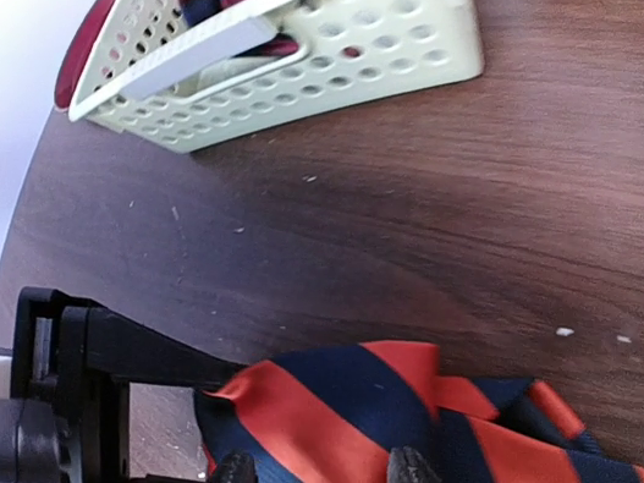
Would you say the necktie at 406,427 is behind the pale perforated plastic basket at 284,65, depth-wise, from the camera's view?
Nope.
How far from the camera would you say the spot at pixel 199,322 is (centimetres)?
21 cm.
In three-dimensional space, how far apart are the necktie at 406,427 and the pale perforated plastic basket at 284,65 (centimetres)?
14 cm.
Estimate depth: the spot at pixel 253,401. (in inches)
5 in.
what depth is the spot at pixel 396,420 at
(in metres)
0.11 m.
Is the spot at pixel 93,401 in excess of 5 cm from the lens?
Yep.
